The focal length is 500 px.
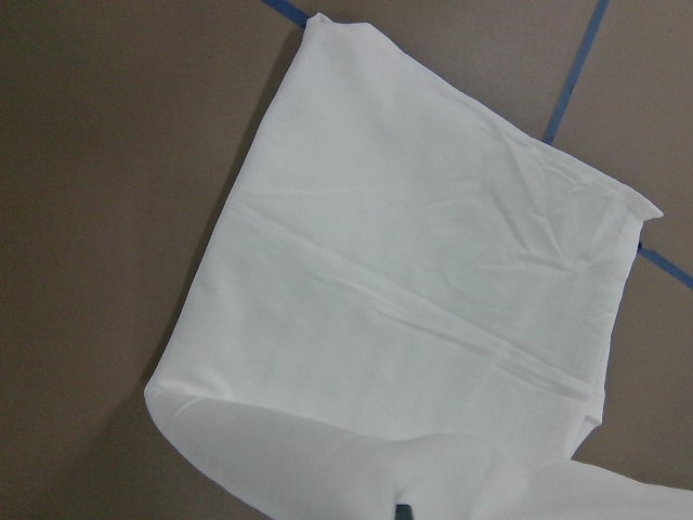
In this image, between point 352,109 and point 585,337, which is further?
point 585,337

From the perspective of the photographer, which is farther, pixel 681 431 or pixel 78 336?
pixel 681 431

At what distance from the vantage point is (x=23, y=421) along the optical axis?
0.29 meters

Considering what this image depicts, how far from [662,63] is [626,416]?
31.4 centimetres

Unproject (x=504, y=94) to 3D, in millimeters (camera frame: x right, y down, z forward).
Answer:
(123, -131, 393)

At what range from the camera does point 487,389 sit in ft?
1.29

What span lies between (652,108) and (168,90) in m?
0.40

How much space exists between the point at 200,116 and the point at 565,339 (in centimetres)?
32.9

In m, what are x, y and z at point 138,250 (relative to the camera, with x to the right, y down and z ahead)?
(-0.129, -0.008, 0.312)

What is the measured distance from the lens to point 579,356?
42.0 centimetres

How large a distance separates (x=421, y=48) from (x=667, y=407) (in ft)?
1.26

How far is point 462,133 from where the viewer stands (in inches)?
14.96

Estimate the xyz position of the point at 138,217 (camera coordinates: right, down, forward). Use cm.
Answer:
(-12.9, -2.8, 31.1)

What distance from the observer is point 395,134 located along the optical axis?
362 millimetres

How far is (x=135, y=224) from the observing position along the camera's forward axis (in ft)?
1.02

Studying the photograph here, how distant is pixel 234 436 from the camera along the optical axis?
235mm

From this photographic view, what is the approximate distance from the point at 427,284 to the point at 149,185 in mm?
202

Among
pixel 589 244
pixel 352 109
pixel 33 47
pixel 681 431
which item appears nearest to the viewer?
pixel 33 47

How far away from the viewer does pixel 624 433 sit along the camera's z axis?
0.44m

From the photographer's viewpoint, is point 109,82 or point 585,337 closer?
point 109,82

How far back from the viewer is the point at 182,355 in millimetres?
321

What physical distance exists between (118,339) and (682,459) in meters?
0.50

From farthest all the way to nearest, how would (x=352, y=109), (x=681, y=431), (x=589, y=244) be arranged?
(x=681, y=431) > (x=589, y=244) > (x=352, y=109)
